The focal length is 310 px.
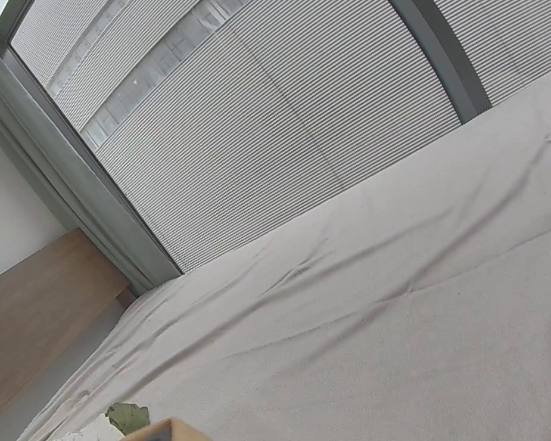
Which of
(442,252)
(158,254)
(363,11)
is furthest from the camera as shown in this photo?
(158,254)

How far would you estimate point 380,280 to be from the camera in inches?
20.09

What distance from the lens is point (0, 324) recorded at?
0.74 m

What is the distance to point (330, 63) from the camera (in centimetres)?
110.3

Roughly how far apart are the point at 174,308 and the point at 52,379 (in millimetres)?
568

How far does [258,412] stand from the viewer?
1.212ft

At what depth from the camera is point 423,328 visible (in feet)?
1.21

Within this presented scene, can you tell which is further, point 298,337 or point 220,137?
point 220,137

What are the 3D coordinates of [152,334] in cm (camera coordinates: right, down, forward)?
(-34.4, 32.7, 80.2)

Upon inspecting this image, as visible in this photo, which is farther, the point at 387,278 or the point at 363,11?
the point at 363,11

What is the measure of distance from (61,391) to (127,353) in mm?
307

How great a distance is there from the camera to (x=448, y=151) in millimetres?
841

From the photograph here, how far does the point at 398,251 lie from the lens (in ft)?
1.82

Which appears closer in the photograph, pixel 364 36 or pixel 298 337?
pixel 298 337

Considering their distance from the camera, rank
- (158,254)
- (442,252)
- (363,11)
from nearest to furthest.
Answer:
(442,252) → (363,11) → (158,254)

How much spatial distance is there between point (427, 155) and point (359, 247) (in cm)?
44.7

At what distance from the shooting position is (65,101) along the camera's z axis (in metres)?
1.25

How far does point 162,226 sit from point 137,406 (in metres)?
1.00

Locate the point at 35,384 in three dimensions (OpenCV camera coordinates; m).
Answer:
(-0.818, 0.573, 0.760)

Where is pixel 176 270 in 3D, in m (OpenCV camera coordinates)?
(-0.444, 0.223, 1.347)

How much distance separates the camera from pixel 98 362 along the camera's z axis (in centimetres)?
82.7

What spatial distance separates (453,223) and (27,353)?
1265 millimetres

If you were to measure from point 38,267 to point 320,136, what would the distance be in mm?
1237
